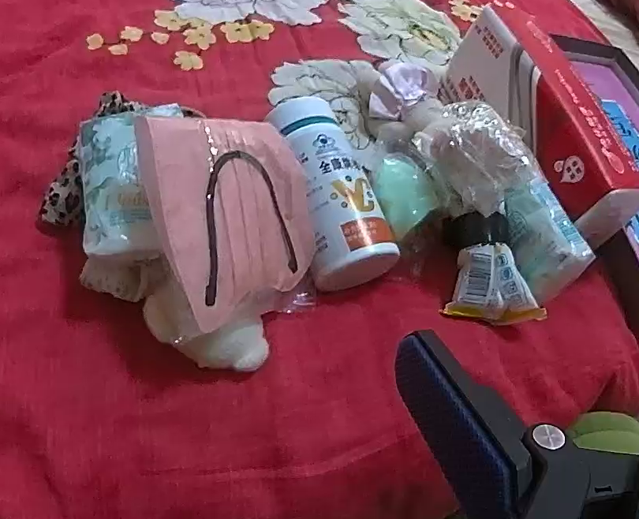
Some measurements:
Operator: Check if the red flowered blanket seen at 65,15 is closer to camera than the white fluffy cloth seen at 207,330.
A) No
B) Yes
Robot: A)
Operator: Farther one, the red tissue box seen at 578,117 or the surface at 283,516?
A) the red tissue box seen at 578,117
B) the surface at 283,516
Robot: A)
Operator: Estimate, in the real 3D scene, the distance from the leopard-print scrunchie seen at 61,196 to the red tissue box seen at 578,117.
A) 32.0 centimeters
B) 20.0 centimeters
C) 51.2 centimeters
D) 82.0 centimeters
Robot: A)
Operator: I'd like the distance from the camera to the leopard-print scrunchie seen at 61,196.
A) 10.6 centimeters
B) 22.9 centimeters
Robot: B)
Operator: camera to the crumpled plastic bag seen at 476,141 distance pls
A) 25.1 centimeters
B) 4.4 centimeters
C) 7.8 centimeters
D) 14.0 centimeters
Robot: A)
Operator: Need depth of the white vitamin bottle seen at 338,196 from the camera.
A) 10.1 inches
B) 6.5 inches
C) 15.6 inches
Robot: A)
